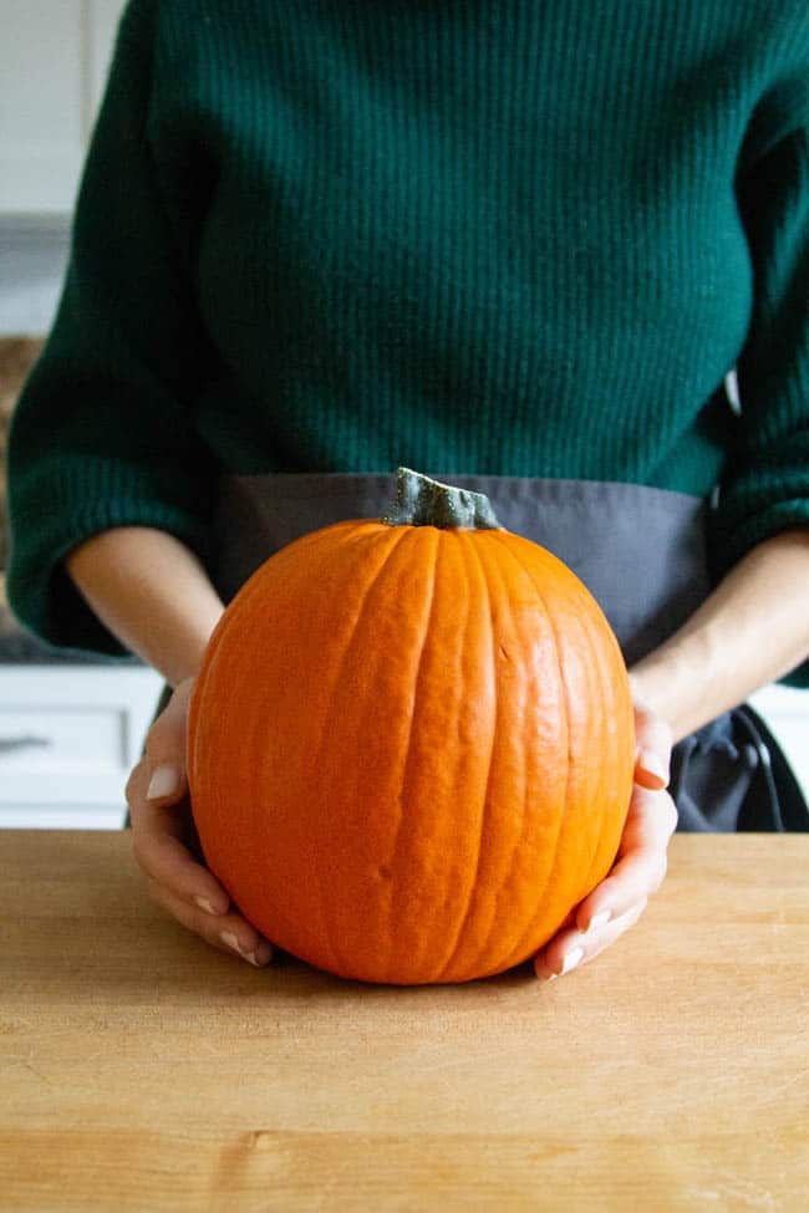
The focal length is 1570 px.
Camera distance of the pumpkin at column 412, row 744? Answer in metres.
0.649 metres.
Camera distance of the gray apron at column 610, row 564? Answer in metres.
1.009 metres.
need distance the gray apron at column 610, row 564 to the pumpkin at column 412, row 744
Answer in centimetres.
39.1 centimetres.
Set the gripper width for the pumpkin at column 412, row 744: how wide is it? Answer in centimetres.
21.2 centimetres.
